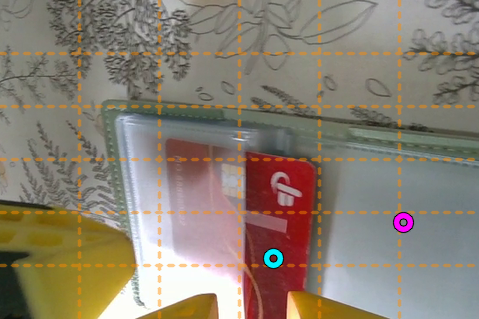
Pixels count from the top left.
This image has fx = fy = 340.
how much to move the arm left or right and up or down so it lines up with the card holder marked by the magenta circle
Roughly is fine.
Right by 4 centimeters / up by 2 centimeters.
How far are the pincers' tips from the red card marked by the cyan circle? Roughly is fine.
Around 2 centimeters.
